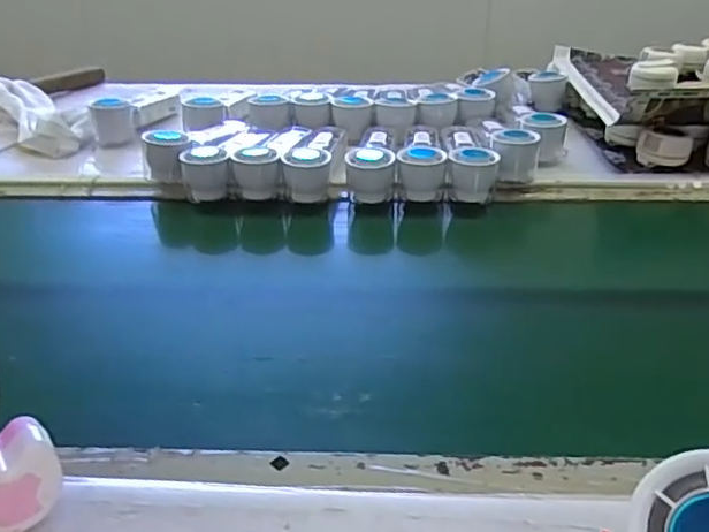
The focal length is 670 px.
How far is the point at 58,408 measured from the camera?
57.4 centimetres

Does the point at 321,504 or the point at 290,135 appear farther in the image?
the point at 290,135

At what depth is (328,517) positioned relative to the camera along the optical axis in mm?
416

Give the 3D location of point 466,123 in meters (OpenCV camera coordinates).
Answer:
(0.160, -0.203, 0.958)

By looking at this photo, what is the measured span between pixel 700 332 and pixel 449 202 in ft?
1.04

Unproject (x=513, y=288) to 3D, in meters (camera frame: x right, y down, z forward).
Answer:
(0.203, 0.029, 0.855)

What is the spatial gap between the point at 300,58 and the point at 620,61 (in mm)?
1467

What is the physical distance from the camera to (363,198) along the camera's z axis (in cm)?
81.7

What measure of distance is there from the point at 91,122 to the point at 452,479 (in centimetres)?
76.0

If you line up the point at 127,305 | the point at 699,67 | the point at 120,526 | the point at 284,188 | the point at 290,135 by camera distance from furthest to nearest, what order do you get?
the point at 699,67, the point at 290,135, the point at 284,188, the point at 127,305, the point at 120,526

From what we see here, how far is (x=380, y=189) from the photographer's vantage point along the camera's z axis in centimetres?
80.8

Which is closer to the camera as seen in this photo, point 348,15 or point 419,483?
point 419,483

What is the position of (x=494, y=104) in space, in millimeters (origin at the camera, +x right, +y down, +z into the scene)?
(203, -235, 974)

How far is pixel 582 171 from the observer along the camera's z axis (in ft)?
2.80

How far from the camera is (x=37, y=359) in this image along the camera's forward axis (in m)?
0.60

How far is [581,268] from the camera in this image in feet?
2.77

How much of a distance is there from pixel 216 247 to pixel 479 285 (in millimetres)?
335

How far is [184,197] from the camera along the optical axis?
2.704ft

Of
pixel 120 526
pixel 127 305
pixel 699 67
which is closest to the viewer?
pixel 120 526

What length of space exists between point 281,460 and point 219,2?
6.981 feet

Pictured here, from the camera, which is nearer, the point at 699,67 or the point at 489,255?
the point at 489,255

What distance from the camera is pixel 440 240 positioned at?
2.770 feet

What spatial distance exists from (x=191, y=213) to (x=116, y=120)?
237mm
